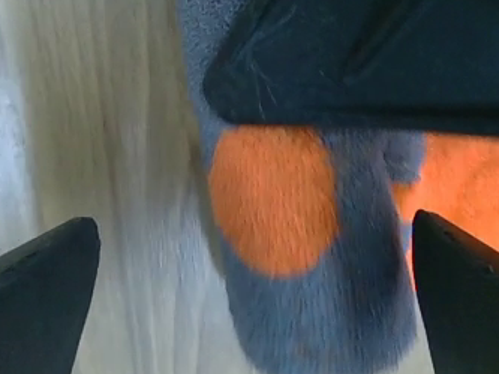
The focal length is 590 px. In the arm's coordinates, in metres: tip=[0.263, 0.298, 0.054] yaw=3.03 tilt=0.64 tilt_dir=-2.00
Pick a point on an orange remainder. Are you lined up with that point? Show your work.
Orange remainder: pixel (273, 189)
Going straight down, the gripper lands at: (253, 228)
Error right in the image ~ 0.001 m
Error up in the image ~ 0.014 m
Image right, in the arm's axes = (cos(yaw), sin(yaw)) = (cos(3.03), sin(3.03)) = (-0.994, 0.111)
Image up, in the arm's axes = (-sin(yaw), cos(yaw)) = (-0.111, -0.994)
Move = error right * image right + error up * image up = 0.001 * (-0.994, 0.111) + 0.014 * (-0.111, -0.994) = (-0.003, -0.014) m
New position = tip + move = (0.263, 0.298) + (-0.003, -0.014) = (0.260, 0.284) m
Distance to move = sqrt((-0.003)**2 + (-0.014)**2) = 0.014 m
Lined up (within 0.02 m)? 0.014 < 0.02, so yes
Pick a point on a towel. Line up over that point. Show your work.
Towel: pixel (312, 207)
Going straight down, the gripper lands at: (253, 228)
Error right in the image ~ 0.010 m
Error up in the image ~ 0.010 m
Image right, in the arm's axes = (cos(yaw), sin(yaw)) = (cos(3.03), sin(3.03)) = (-0.994, 0.111)
Image up, in the arm's axes = (-sin(yaw), cos(yaw)) = (-0.111, -0.994)
Move = error right * image right + error up * image up = 0.010 * (-0.994, 0.111) + 0.010 * (-0.111, -0.994) = (-0.011, -0.009) m
New position = tip + move = (0.263, 0.298) + (-0.011, -0.009) = (0.252, 0.289) m
Distance to move = sqrt((-0.011)**2 + (-0.009)**2) = 0.014 m
Already lined up (within 0.02 m)? 0.014 < 0.02, so yes
